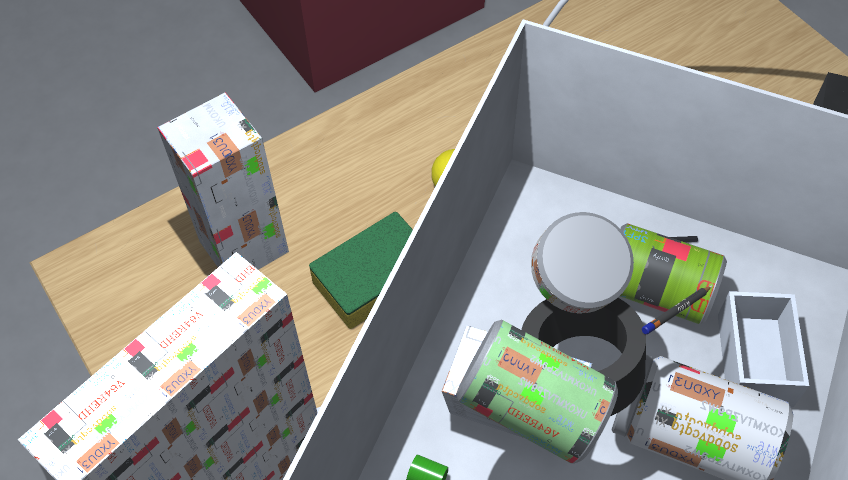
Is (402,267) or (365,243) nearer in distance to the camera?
(402,267)

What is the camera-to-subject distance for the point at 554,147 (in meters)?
1.11

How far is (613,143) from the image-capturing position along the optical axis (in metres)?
1.06

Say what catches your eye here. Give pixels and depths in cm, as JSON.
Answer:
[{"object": "jar", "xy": [707, 422], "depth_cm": 89.1}, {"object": "can", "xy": [672, 273], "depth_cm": 99.0}]

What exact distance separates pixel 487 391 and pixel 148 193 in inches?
57.46

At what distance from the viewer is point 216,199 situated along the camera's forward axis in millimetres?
952

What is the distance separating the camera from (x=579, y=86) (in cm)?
101.4

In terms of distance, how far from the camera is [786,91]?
47.68 inches

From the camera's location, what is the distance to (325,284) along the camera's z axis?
3.379ft

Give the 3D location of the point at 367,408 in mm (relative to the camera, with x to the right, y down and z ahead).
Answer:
(-50, 149, 889)

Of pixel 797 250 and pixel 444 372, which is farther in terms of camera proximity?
pixel 797 250

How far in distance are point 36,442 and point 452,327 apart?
0.48 m

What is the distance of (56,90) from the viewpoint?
7.315 feet

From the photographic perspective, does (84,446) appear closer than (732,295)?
Yes

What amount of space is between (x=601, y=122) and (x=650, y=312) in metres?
0.20

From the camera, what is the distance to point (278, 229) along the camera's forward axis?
1052 mm

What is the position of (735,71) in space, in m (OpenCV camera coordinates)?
(0.382, -0.207, 1.230)

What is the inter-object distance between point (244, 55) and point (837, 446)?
1708 millimetres
